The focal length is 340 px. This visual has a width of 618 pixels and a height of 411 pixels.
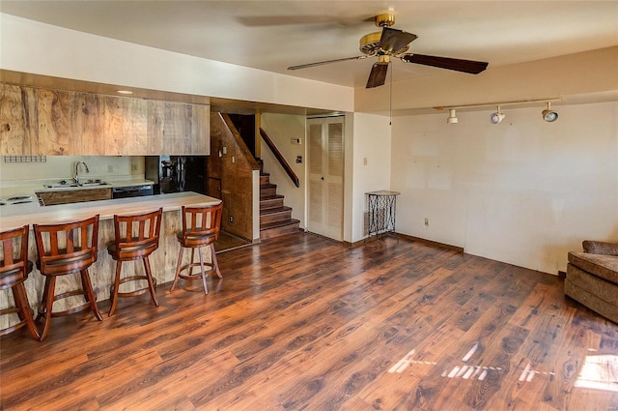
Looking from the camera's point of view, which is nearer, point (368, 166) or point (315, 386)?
point (315, 386)

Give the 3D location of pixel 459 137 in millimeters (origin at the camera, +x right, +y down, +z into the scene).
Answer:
(2174, -979, 4984)

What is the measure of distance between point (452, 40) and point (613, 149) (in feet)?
7.80

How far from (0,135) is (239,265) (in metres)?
2.68

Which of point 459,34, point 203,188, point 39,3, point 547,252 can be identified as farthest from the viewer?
point 203,188

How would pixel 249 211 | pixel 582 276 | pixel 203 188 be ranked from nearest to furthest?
1. pixel 582 276
2. pixel 249 211
3. pixel 203 188

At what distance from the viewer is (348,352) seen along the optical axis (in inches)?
104

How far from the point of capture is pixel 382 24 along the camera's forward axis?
237cm

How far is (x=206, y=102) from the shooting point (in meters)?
3.95

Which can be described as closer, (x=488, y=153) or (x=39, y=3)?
(x=39, y=3)

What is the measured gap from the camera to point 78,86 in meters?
3.05

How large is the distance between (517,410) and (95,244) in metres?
3.32

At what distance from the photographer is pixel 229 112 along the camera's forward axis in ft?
17.3

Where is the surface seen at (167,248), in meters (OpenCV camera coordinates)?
(-1.59, 0.48, 3.87)

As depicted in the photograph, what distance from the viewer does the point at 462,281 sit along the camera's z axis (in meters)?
3.99

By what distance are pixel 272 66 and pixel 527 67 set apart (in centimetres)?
267

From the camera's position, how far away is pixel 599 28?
2561mm

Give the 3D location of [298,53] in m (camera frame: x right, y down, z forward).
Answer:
(-0.10, -1.45, 3.29)

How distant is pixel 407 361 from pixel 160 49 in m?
3.43

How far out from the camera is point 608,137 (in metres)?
3.72

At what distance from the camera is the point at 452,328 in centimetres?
298

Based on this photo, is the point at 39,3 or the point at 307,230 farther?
the point at 307,230

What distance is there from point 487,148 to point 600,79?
165 cm
